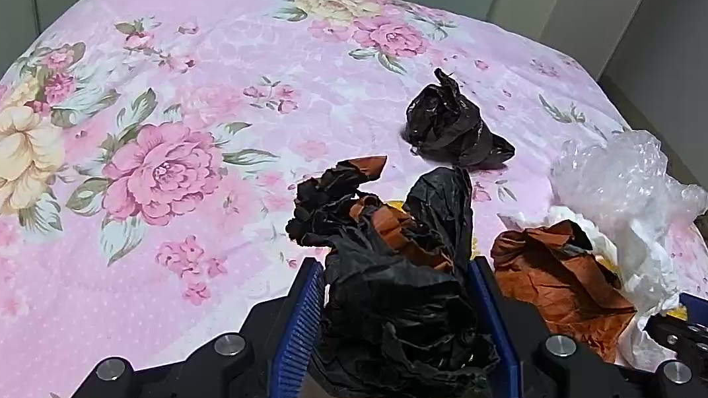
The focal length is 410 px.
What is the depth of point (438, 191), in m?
0.122
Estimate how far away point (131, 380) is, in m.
0.061
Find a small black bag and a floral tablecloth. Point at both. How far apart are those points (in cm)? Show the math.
Small black bag: pixel (452, 125), depth ≈ 26.7 cm
Floral tablecloth: pixel (128, 141), depth ≈ 21.9 cm
Offset in the image plane ≈ 20.7 cm
Depth offset = 26.7 - 21.9 = 4.8 cm
Straight-line distance = sqrt(offset in the image plane^2 + depth offset^2) = sqrt(20.7^2 + 4.8^2) = 21.2 cm
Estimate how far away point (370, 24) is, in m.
0.408
